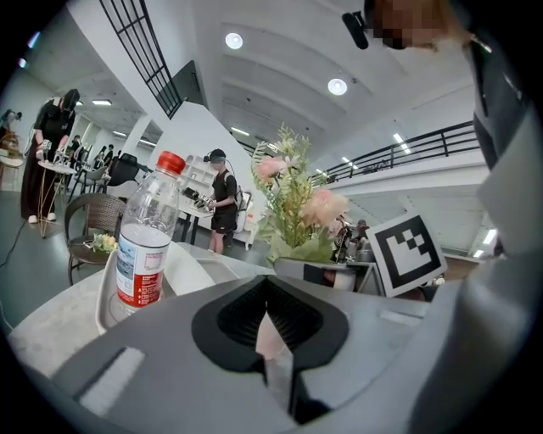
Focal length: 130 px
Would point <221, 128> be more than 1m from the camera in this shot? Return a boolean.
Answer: True
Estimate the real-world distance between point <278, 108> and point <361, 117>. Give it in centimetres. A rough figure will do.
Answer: Somewhere around 355cm.
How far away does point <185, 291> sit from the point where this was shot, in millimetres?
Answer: I'd estimate 173mm.
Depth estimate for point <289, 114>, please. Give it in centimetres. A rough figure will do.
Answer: Depth: 501cm.
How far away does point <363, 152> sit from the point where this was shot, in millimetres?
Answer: Somewhere near 4954mm.
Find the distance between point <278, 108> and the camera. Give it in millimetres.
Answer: I'd estimate 4862mm.
